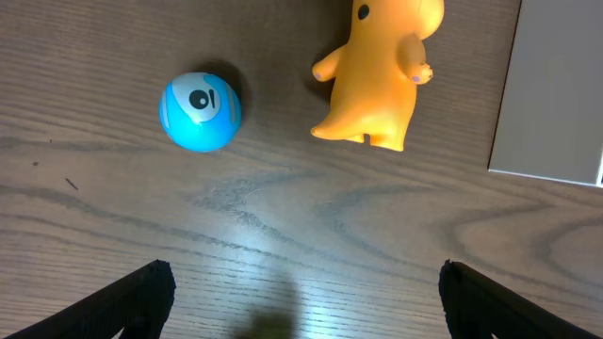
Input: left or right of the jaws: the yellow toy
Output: Right.
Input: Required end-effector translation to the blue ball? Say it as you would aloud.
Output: Left by sixty-nine millimetres / up by twenty-one millimetres / forward by one hundred thirty-two millimetres.
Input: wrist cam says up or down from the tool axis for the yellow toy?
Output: Up.
